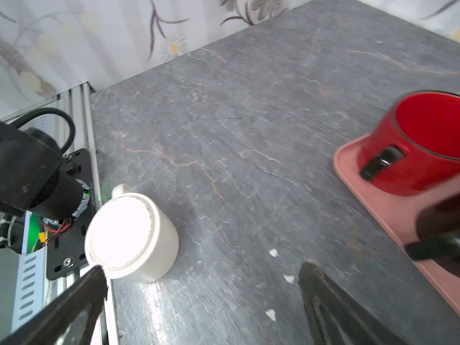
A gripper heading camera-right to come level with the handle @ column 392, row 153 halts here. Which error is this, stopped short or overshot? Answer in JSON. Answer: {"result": "stopped short"}
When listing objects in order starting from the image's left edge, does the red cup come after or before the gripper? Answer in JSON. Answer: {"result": "after"}
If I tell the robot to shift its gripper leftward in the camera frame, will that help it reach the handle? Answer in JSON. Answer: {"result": "no"}
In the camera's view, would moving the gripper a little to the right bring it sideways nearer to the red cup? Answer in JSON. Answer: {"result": "yes"}
